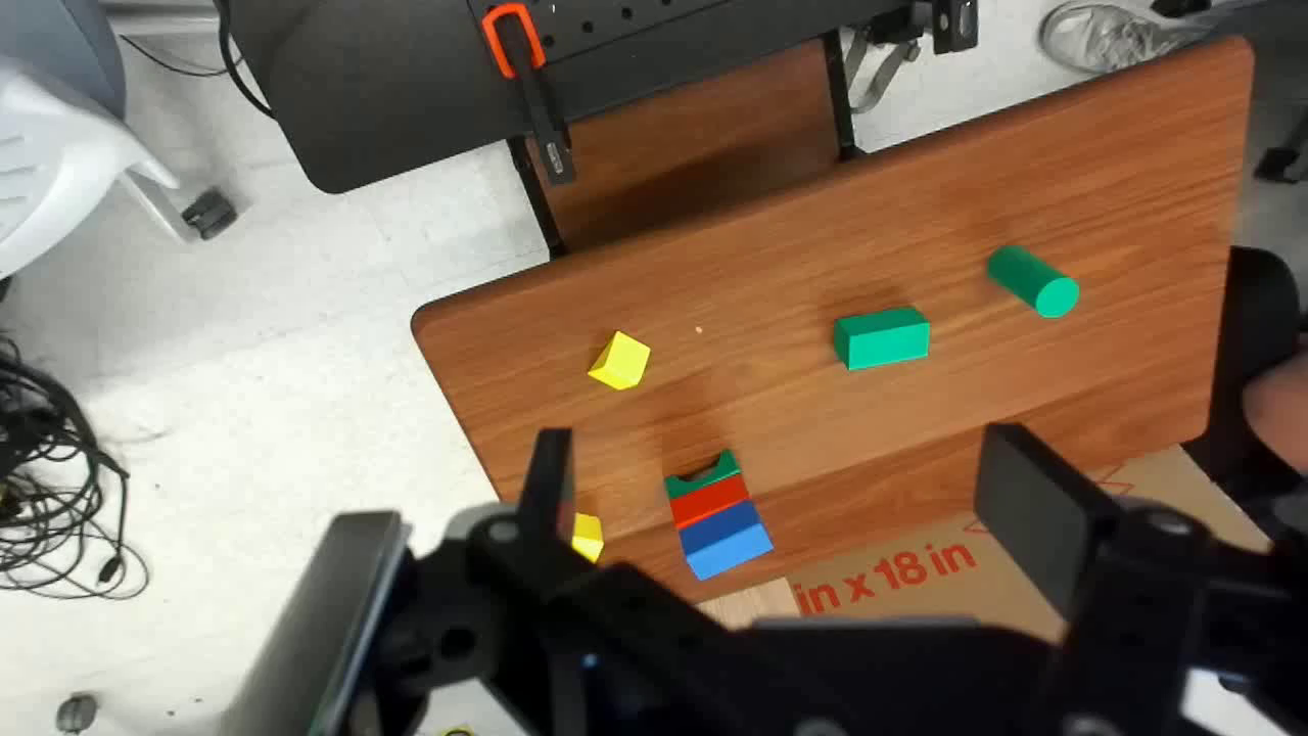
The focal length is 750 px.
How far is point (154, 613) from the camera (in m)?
1.628
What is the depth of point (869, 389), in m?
0.601
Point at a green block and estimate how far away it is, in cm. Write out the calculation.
Pixel: (883, 338)
Edge pixels: (835, 347), (929, 330)
Size in the image = sqrt((929 - 835)^2 + (347 - 330)^2) = 96 px
Actual size: about 6.8 cm
Distance = focal length * actual size / size in the image = 750 * 6.8 / 96 = 53.1 cm
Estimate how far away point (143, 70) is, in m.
1.079
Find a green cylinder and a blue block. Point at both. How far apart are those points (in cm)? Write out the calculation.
Green cylinder: at (1024, 274), depth: about 52.7 cm
Blue block: at (723, 540), depth: about 55.6 cm
Offset across the image: about 28.4 cm
Depth offset = 55.6 - 52.7 = 2.9 cm
Total distance = sqrt(offset across the image^2 + depth offset^2) = sqrt(28.4^2 + 2.9^2) = 28.5 cm
